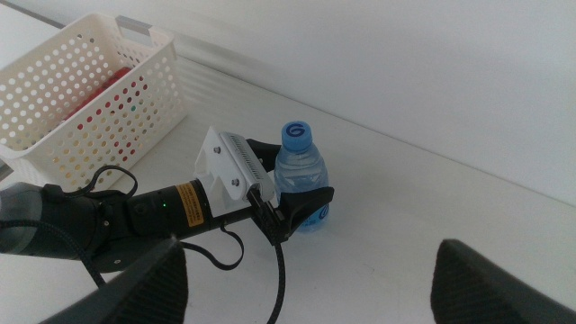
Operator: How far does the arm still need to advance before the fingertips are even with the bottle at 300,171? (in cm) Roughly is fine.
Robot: About 31 cm.
